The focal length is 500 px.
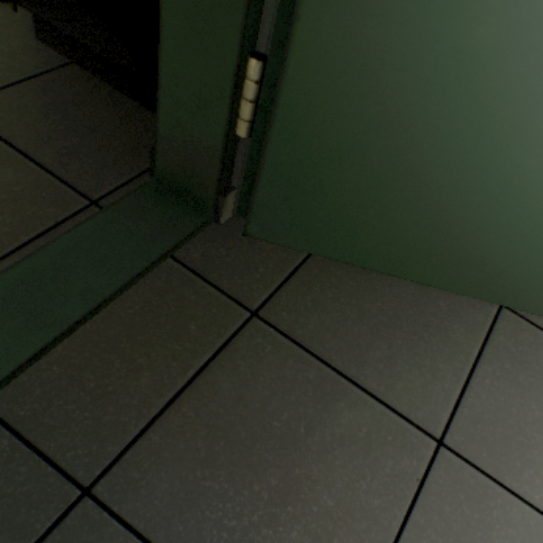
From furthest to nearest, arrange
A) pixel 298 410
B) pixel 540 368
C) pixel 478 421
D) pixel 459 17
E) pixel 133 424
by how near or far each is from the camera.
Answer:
pixel 540 368 → pixel 478 421 → pixel 298 410 → pixel 133 424 → pixel 459 17

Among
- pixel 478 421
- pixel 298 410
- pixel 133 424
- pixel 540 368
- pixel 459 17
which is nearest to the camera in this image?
pixel 459 17

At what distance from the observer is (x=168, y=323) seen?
43.7 inches

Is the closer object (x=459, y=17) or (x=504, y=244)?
(x=459, y=17)

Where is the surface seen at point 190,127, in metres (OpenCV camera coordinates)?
(-0.18, -0.33, 1.18)

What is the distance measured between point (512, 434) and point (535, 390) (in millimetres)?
160

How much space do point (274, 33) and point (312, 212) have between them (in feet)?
1.28

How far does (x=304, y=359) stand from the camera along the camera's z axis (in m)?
1.12

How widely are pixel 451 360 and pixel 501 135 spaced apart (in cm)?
54

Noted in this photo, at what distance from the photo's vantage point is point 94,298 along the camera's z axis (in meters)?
1.08

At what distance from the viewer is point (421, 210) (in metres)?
1.13

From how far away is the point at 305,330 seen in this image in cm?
117

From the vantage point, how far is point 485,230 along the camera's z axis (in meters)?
1.14

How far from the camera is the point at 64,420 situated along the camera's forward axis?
0.93 m

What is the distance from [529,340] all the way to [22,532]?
1216mm

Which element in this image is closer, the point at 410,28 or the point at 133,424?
the point at 410,28

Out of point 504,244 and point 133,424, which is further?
point 504,244

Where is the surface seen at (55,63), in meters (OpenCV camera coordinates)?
(-0.67, -0.65, 1.63)

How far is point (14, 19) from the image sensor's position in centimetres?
174

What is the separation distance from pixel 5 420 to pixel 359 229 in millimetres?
830

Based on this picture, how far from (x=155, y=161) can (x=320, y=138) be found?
49 centimetres

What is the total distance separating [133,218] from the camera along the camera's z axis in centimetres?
125

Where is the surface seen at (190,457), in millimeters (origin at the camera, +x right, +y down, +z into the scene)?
(-150, 350, 931)
